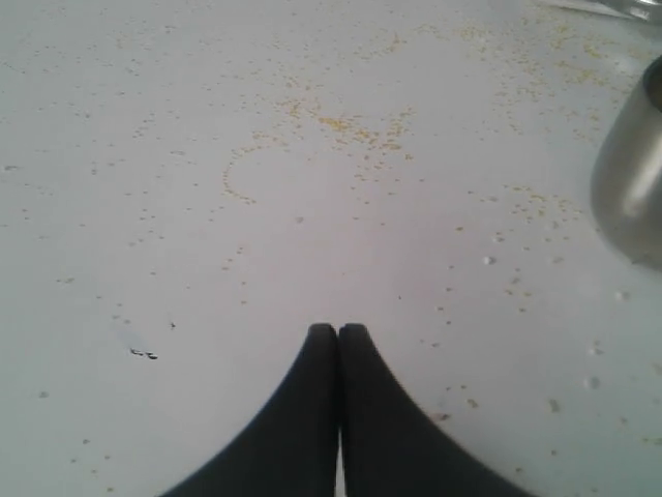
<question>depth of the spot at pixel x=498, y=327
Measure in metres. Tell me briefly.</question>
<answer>Somewhere near 0.214 meters.</answer>
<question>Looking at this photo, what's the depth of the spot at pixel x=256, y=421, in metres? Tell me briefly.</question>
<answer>Roughly 0.077 meters.</answer>
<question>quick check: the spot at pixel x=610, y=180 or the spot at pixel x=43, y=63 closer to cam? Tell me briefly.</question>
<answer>The spot at pixel x=610, y=180.</answer>
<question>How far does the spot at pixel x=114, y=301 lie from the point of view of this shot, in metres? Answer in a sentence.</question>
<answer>It's about 0.242 meters away.</answer>
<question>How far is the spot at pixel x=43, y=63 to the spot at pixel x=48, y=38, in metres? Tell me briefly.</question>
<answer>Roughly 0.040 meters in a straight line.</answer>
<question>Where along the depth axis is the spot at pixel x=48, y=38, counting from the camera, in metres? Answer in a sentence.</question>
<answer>The spot at pixel x=48, y=38 sits about 0.426 meters away.</answer>
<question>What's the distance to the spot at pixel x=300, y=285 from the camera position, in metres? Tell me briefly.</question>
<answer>Estimated at 0.238 meters.</answer>
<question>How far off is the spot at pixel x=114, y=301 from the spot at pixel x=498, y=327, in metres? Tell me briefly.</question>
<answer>Looks like 0.175 meters.</answer>
